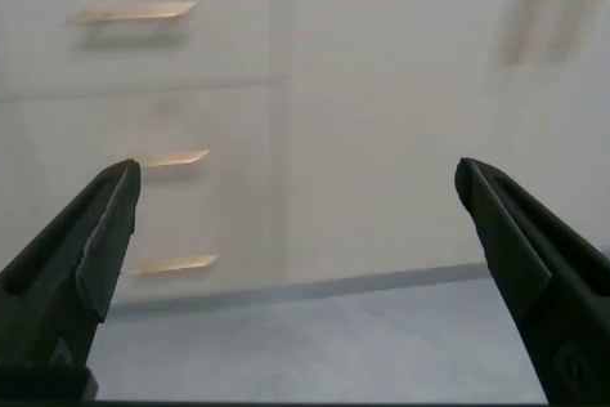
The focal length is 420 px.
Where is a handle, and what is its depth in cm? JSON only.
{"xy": [170, 10], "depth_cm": 59.1}
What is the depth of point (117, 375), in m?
0.810
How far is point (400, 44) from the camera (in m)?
0.691
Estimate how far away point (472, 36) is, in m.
0.711
